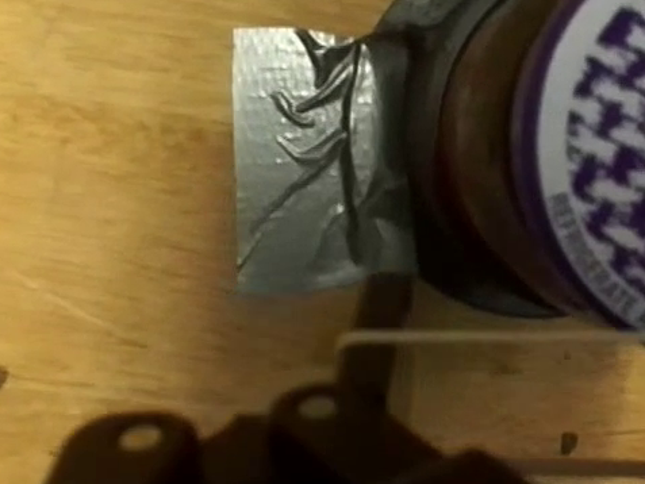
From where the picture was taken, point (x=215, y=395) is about 27.7cm away.
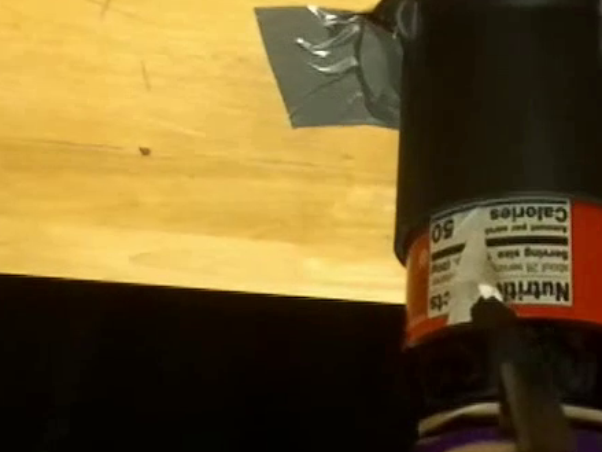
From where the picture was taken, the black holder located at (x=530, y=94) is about 26.9cm away.
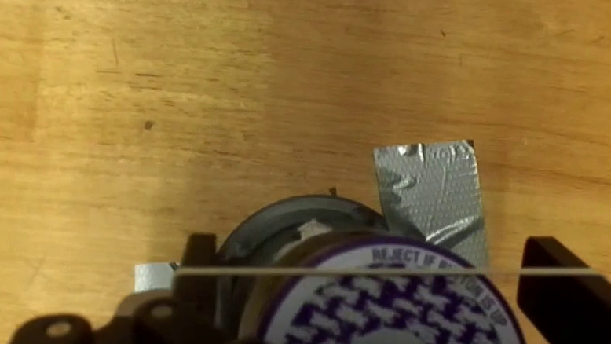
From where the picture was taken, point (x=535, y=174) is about 28.8cm away.
